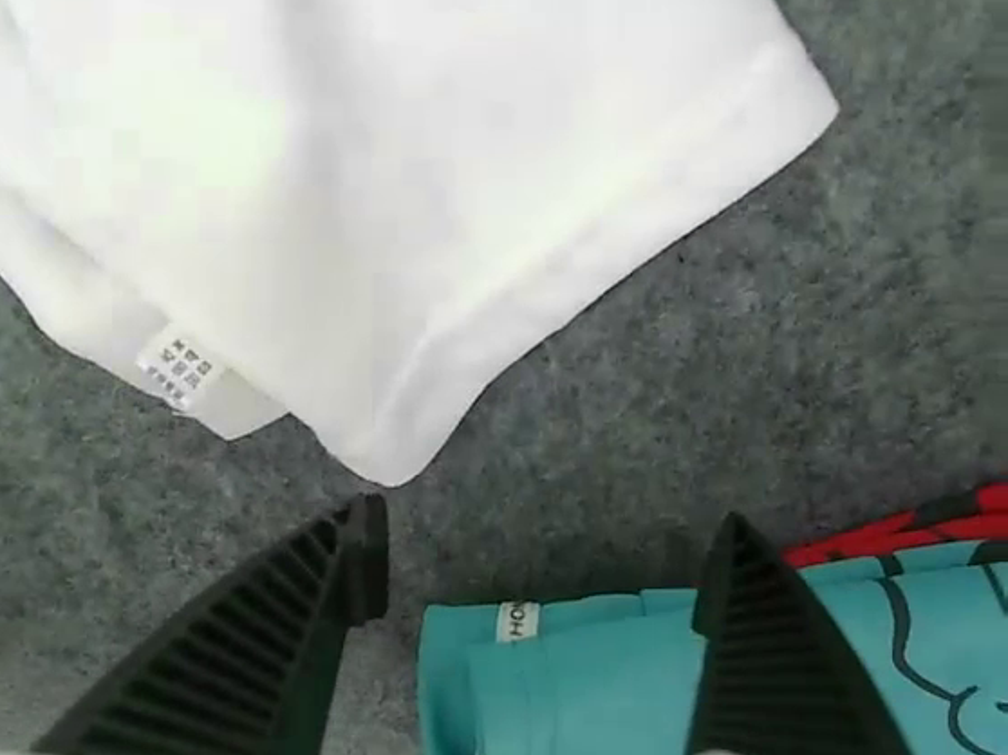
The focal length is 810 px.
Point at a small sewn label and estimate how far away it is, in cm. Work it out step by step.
Location: (179, 365)
Edge pixels: (153, 340), (204, 391)
Span in pixels = √((204 - 153)² + (391 - 340)²) = 72 px
True span ≈ 1.6 cm
Distance = focal length × true span / span in pixels = 810 × 1.6 / 72 = 18.0 cm
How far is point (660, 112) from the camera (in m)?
0.17
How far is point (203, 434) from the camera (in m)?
0.20
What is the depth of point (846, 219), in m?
0.18
